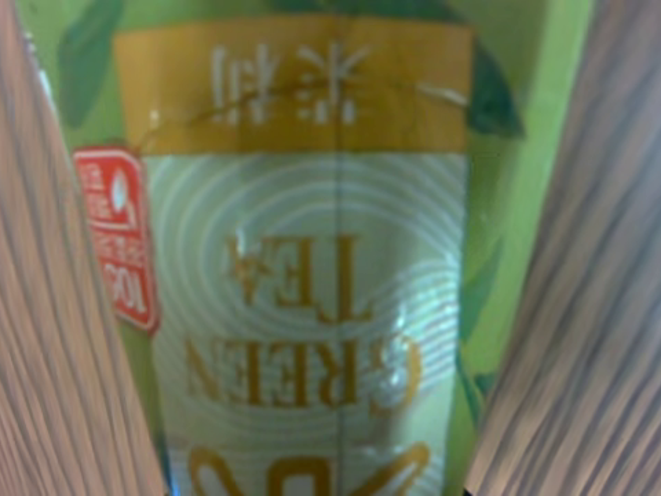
**For this photo, is the point at column 561, row 463 or the point at column 658, row 57 closer to the camera? Reply in plain English.**
That's the point at column 658, row 57.

**Could you estimate how far the point at column 247, row 403 is from the camera (cm)? A rough figure will do. Reply in plain English.**
I'd say 5 cm.

**Which is farther away in this picture, the point at column 555, row 387 or the point at column 627, row 33? Reply in plain English.**
The point at column 555, row 387 is the more distant one.

**The point at column 658, row 57 to the point at column 555, row 387, how far (cm)? A rough figure will do. Reply in plain English.**
Somewhere around 8 cm.

**Quick one: depth of the point at column 572, row 222 (cm)? A rough figure will do. Reply in plain English.**
10 cm or so.

**the camera and the point at column 599, row 132 more than 4 cm apart?**
Yep.

**Compute the norm of the vector from the point at column 572, row 222 to the point at column 627, row 33. Answer in cm. A rough figure will do. Reply in plain English.**
Estimated: 4 cm.

